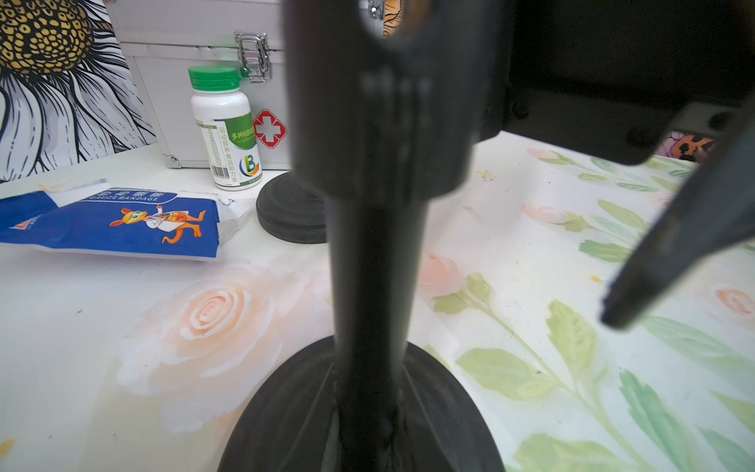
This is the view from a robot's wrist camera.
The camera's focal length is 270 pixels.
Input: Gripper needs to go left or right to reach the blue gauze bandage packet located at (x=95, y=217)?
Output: left
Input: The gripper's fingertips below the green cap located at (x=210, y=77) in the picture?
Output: yes
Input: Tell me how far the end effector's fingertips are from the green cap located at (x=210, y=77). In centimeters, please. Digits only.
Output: 27.0
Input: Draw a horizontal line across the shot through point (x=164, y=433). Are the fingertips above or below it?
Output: above
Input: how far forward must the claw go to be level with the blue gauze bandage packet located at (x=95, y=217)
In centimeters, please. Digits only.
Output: 10.6
